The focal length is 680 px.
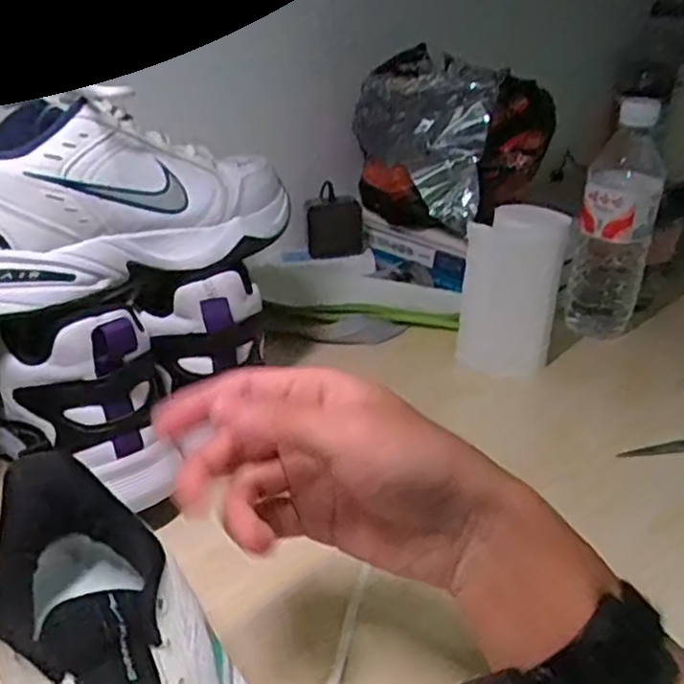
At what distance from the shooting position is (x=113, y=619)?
0.925 feet

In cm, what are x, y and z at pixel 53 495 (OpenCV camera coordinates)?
(-13.9, 7.4, 32.9)

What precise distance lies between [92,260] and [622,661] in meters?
0.35

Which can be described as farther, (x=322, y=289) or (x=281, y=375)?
(x=322, y=289)

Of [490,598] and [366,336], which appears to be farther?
[366,336]

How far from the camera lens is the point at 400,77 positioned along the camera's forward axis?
764 mm

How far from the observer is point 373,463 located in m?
0.26

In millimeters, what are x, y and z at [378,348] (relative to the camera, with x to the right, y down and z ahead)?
(36, 6, 676)

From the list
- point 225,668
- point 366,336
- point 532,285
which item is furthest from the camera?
point 366,336

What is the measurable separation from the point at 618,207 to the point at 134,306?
1.440 ft

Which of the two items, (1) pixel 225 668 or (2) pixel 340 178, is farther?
(2) pixel 340 178

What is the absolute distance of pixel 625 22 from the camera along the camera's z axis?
4.046ft

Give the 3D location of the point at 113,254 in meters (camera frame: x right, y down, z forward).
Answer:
(-0.142, -0.055, 0.426)

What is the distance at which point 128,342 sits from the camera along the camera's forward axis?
1.290 ft

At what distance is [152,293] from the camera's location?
477mm

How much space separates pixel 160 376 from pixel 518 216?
0.33 metres

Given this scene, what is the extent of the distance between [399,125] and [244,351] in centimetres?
47.9

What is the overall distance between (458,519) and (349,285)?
0.49m

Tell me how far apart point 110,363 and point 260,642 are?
18.1 cm

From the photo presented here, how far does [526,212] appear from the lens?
0.59 meters

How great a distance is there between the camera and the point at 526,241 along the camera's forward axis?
0.59 metres

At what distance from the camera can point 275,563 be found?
41.8 cm

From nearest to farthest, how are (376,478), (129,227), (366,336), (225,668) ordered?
(376,478)
(225,668)
(129,227)
(366,336)
